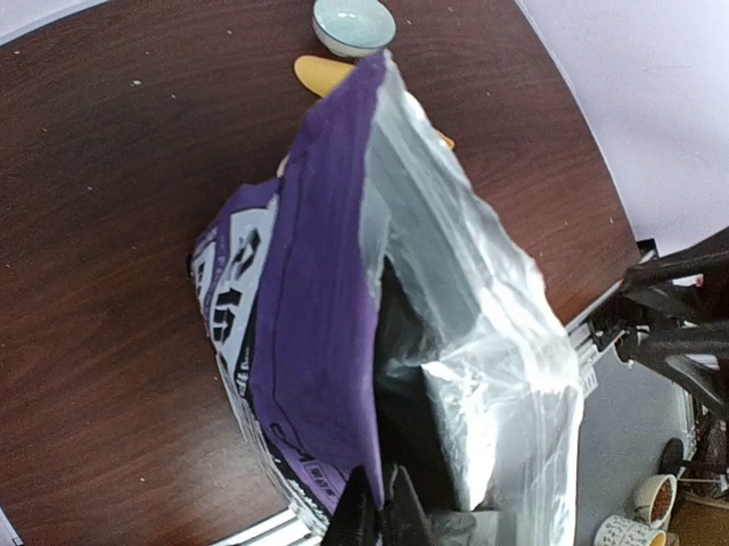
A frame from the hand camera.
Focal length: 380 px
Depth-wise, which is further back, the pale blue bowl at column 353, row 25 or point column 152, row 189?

the pale blue bowl at column 353, row 25

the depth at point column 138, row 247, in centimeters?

34.7 centimeters

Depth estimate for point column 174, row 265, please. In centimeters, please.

36.0 centimeters

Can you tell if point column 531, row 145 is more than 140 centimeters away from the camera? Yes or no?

no

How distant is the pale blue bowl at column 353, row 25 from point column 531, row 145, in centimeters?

33.6 centimeters

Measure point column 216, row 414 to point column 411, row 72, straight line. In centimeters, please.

51.1 centimeters

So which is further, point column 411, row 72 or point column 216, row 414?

point column 411, row 72

